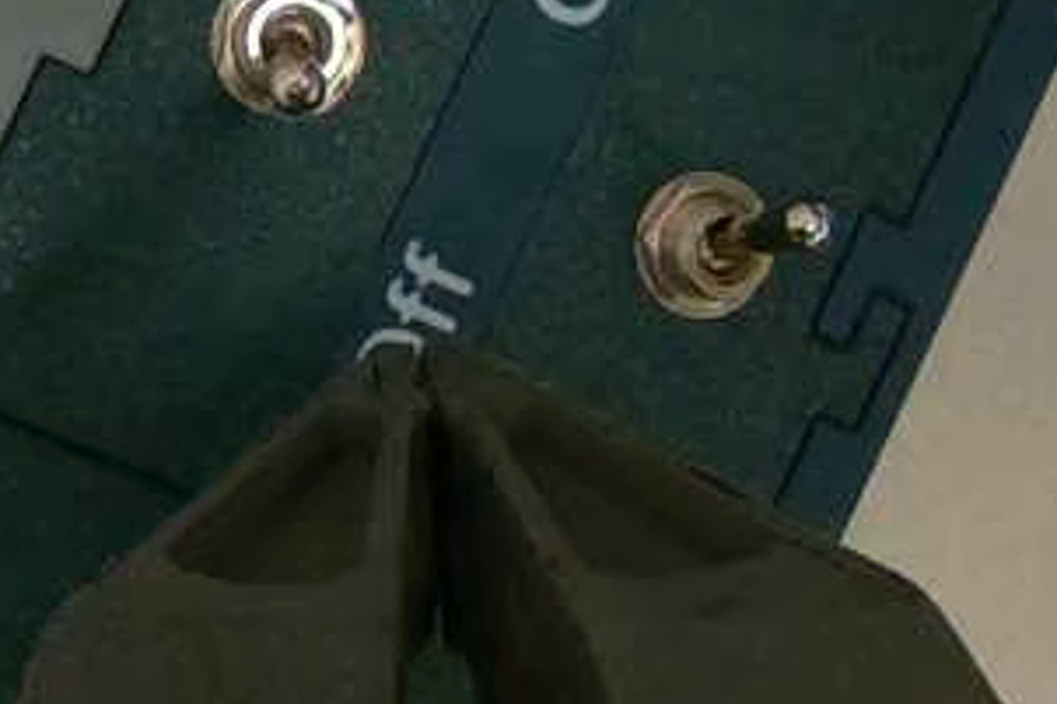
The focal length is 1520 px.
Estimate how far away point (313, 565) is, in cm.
9.0
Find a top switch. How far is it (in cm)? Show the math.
Position in the image: (288, 36)
Edges: (211, 42), (369, 42)
Size in pixels = 369 - 211 = 158 px
True size ≈ 1.7 cm
Distance = focal length × true size / size in pixels = 1520 × 1.7 / 158 = 16.4 cm
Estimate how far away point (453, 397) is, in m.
0.123
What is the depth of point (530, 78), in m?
0.171
